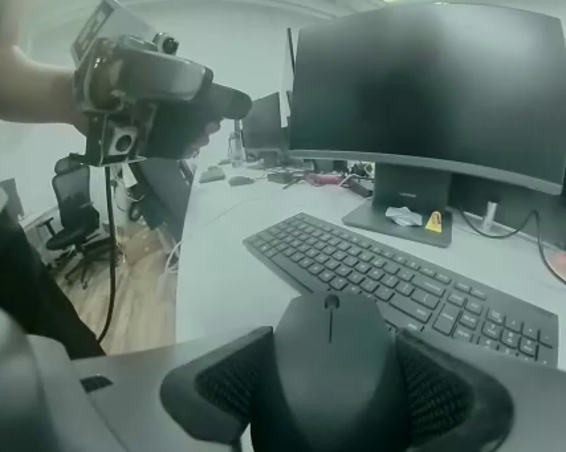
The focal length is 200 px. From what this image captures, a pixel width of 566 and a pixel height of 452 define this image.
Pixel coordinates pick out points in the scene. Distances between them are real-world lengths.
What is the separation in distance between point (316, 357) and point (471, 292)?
189 mm

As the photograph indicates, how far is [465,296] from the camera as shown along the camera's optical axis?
0.141 m

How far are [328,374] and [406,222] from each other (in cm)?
34.9

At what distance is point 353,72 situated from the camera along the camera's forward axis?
0.321 metres

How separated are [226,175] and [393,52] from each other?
1030 millimetres

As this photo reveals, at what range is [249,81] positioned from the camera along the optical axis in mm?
2390

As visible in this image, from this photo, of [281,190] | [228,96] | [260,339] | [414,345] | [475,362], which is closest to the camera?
[475,362]

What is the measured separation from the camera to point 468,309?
0.421 ft

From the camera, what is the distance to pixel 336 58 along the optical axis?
33.8cm

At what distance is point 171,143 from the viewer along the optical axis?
195 millimetres

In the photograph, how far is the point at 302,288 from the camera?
221mm

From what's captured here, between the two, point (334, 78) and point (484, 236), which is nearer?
point (484, 236)

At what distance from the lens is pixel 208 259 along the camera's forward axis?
32.4 cm

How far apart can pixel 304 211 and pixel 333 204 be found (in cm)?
8.7

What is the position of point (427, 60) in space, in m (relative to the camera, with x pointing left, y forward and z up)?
(-0.223, 0.224, 0.289)

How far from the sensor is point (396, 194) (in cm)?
40.2

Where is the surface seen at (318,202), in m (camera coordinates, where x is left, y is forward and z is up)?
(-0.095, 0.533, 0.065)

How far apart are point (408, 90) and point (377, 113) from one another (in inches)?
2.74

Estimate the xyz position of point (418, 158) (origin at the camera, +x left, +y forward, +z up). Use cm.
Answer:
(-22.2, 27.7, 11.9)

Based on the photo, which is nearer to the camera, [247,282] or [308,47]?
[247,282]

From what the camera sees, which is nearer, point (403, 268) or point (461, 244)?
point (403, 268)

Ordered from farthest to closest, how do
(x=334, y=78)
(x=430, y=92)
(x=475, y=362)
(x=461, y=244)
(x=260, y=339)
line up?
(x=334, y=78) > (x=461, y=244) > (x=430, y=92) > (x=260, y=339) > (x=475, y=362)

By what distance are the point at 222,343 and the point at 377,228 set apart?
33.1 centimetres
